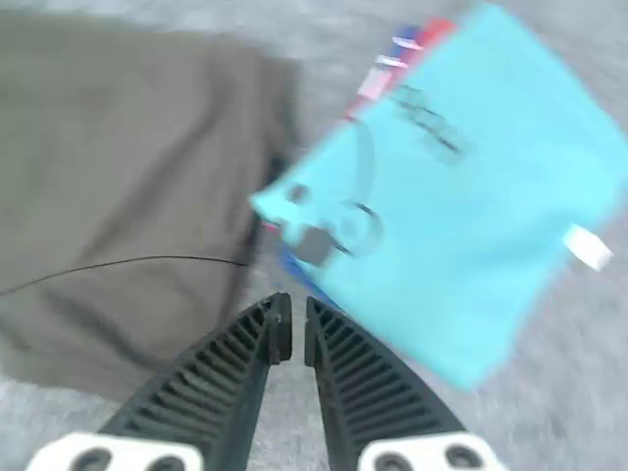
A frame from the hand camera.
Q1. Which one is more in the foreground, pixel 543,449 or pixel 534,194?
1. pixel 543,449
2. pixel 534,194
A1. 2

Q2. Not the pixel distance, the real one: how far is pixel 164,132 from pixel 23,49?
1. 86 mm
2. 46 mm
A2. 1

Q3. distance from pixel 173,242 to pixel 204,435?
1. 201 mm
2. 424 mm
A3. 1

